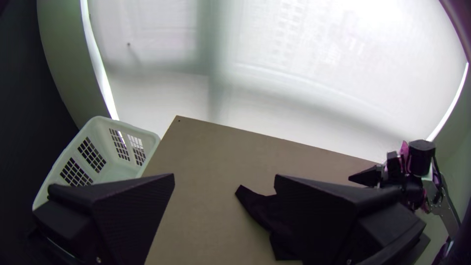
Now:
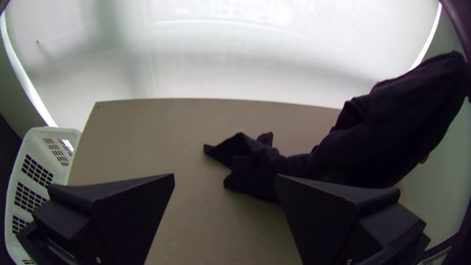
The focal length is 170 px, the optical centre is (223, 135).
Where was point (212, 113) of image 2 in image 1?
[276, 148]
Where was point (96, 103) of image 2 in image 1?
[177, 116]
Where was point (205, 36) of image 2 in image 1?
[281, 86]
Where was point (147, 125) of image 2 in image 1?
[225, 147]
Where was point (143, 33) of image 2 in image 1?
[233, 71]
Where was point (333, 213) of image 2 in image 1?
on the gripper
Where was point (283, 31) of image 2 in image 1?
[339, 92]
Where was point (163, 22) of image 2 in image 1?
[252, 67]
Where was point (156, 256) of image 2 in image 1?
[217, 248]
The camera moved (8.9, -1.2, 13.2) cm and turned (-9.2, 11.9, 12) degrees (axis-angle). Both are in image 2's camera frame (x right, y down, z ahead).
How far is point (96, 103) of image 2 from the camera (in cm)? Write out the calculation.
Same point in image 1: (177, 116)
Lens distortion: too large to triangulate
Depth ~ 43.1 cm
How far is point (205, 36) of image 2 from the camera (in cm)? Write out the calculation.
Same point in image 1: (281, 86)
Lens distortion: too large to triangulate
Depth ~ 40.4 cm
